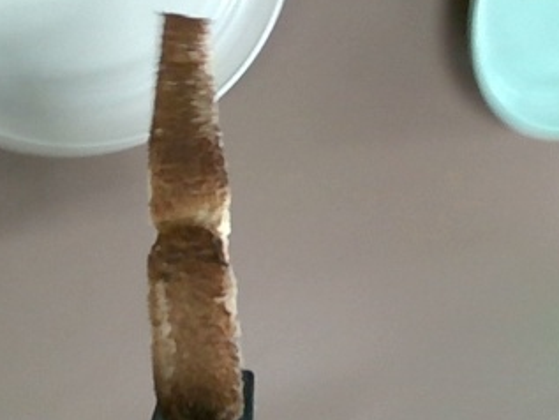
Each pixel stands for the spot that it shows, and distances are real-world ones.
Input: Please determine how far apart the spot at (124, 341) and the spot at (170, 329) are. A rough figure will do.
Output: 33 centimetres
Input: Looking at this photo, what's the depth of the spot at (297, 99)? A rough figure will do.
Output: 40 centimetres
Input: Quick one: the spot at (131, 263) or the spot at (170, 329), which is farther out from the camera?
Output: the spot at (131, 263)
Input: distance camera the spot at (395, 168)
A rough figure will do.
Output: 46 centimetres
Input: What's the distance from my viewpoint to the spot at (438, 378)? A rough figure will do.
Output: 60 centimetres
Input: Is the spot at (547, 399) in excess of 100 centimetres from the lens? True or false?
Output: false
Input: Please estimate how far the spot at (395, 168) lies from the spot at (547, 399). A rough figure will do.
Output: 36 centimetres
